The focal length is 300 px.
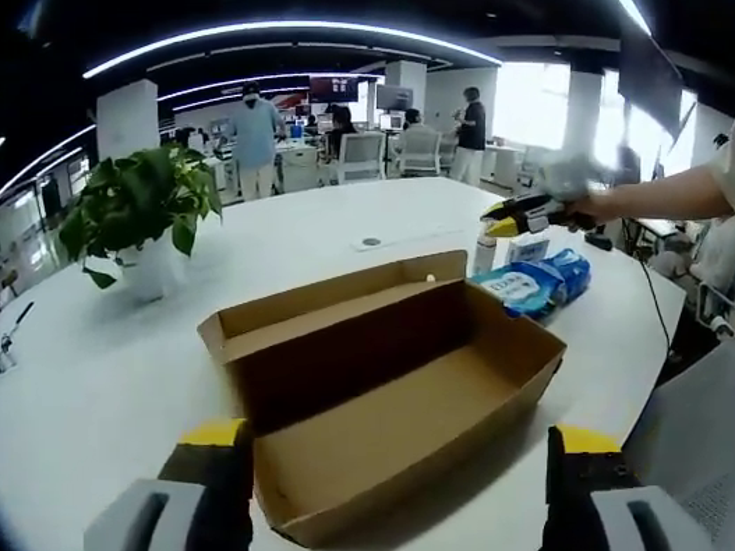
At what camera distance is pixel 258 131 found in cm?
231.6

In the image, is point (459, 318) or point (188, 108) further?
point (188, 108)

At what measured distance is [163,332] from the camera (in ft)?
1.30

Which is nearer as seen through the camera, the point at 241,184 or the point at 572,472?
the point at 572,472

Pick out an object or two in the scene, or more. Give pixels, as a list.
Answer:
- potted plant (142,215)
- white table (96,374)

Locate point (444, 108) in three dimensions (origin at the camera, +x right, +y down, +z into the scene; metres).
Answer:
(1.523, -3.605, 5.403)

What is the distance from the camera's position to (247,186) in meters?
2.57

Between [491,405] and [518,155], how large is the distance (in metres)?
4.88

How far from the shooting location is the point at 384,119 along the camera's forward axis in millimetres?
3436

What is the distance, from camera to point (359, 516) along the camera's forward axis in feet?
0.53

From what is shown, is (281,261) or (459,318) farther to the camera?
(281,261)

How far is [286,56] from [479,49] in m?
3.56

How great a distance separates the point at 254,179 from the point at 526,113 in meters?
4.46

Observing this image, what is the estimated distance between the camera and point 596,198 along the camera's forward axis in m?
0.35

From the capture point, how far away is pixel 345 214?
2.753 feet

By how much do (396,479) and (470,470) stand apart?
0.12 metres

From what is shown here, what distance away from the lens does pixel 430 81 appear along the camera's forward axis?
5.52 m

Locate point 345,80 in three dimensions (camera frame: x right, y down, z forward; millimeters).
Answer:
(-317, -2215, 2809)
